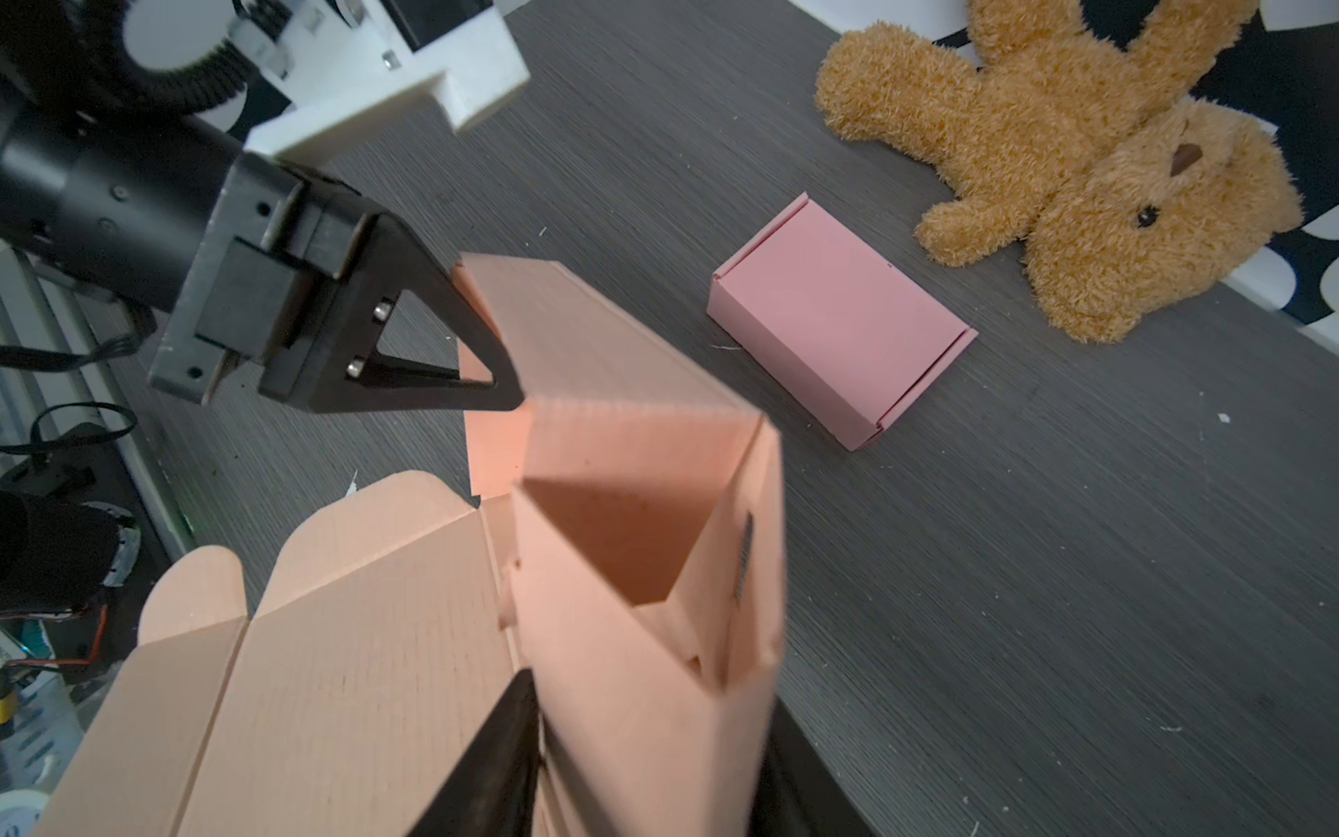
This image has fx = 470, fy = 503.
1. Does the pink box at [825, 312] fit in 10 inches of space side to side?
Yes.
